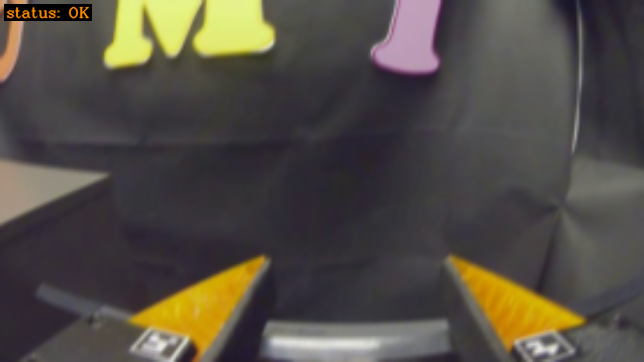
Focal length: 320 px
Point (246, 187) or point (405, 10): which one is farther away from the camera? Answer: point (246, 187)
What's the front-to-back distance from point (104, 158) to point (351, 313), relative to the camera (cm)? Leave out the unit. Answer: 17.8
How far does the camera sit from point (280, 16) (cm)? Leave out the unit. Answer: 49.7
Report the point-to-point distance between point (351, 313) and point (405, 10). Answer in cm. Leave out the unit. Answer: 79.3
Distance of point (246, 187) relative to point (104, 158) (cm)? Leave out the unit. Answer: 33.3
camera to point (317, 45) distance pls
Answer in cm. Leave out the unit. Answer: 52.5
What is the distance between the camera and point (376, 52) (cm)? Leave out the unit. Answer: 53.7
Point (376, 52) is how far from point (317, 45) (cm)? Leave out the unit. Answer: 10.9
